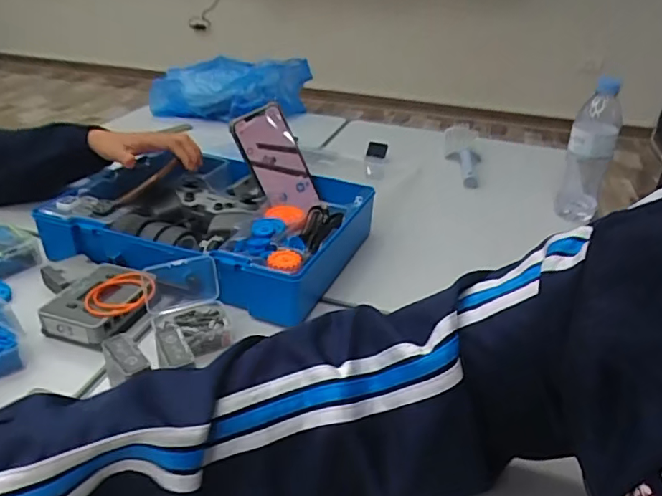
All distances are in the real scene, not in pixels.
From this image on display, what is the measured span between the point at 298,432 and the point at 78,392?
0.946 ft

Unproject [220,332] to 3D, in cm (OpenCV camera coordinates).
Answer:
(-11.2, 8.5, 54.3)

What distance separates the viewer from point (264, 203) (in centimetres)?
69.9

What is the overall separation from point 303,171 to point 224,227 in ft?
0.559

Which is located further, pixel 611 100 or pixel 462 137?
pixel 462 137

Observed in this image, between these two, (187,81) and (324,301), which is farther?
(187,81)

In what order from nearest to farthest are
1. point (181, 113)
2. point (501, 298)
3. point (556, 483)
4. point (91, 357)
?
point (501, 298) < point (556, 483) < point (91, 357) < point (181, 113)

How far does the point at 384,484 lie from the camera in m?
0.334

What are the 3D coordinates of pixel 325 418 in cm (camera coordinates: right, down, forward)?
(-0.3, 10.2, 31.8)

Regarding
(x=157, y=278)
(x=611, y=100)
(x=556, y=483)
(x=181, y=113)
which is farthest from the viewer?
(x=181, y=113)

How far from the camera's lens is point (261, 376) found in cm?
32.5

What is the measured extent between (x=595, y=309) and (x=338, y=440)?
16.6 cm

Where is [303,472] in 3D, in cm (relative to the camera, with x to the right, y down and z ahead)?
(-1.7, 13.7, 32.5)

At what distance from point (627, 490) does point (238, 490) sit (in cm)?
21.2

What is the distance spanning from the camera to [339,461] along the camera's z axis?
328mm

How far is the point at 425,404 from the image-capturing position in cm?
31.2

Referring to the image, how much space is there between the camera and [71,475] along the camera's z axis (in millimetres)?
257

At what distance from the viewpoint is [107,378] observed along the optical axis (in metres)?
0.503

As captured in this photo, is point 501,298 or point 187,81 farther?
point 187,81

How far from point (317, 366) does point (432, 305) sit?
90 mm

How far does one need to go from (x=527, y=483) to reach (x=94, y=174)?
0.735 metres

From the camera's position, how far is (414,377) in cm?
31.4

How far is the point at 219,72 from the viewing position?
46.73 inches
